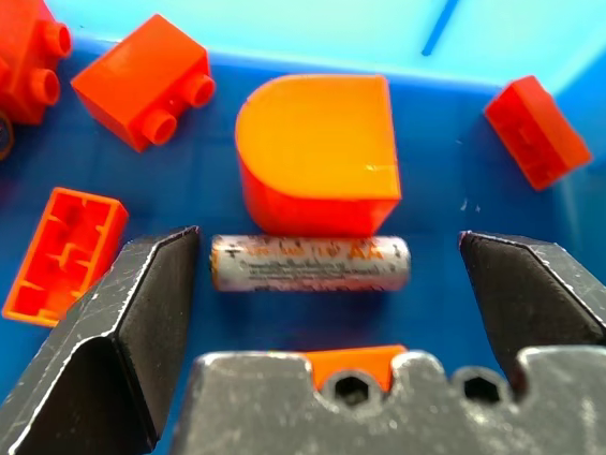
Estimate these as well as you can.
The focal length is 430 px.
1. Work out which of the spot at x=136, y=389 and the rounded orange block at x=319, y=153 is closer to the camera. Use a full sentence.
In this photo, of the spot at x=136, y=389 and the rounded orange block at x=319, y=153, the one closer to the camera is the spot at x=136, y=389.
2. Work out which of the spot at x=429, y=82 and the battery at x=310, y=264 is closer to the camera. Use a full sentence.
In this photo, of the spot at x=429, y=82 and the battery at x=310, y=264, the one closer to the camera is the battery at x=310, y=264.
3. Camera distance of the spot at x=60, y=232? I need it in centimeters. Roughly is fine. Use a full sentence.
Along the camera's viewing axis, the spot at x=60, y=232 is 10 centimeters out.
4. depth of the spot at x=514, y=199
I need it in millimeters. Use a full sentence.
From where the picture was taken, the spot at x=514, y=199 is about 135 millimeters away.
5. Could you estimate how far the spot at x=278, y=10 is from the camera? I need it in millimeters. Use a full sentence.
The spot at x=278, y=10 lies at roughly 125 millimeters from the camera.
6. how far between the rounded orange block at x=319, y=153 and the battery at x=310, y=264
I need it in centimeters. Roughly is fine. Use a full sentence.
The rounded orange block at x=319, y=153 and the battery at x=310, y=264 are 3 centimeters apart.
